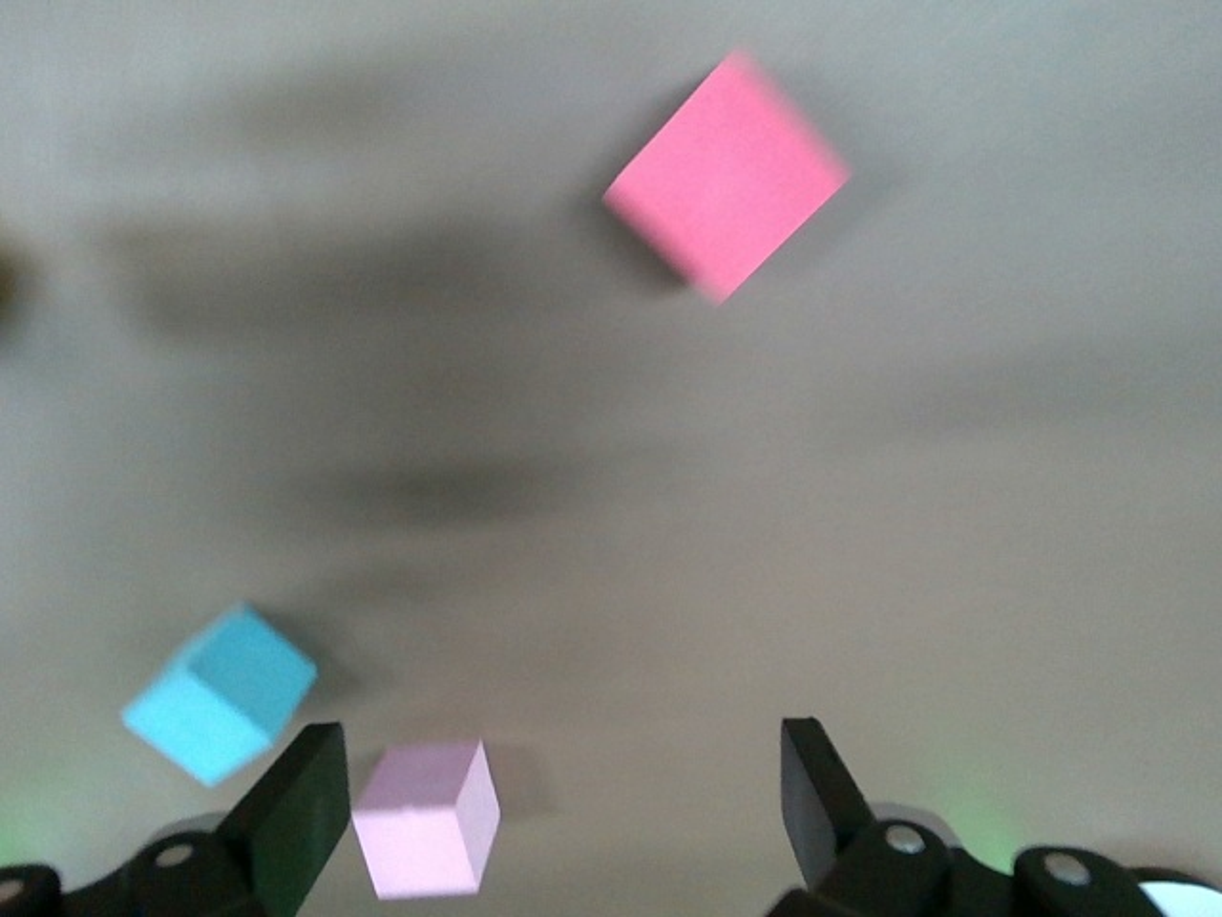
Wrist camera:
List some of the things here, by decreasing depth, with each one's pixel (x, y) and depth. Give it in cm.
1. light purple cube: [426, 818]; 41.4 cm
2. blue cube: [230, 692]; 38.4 cm
3. pink cube: [737, 169]; 25.7 cm

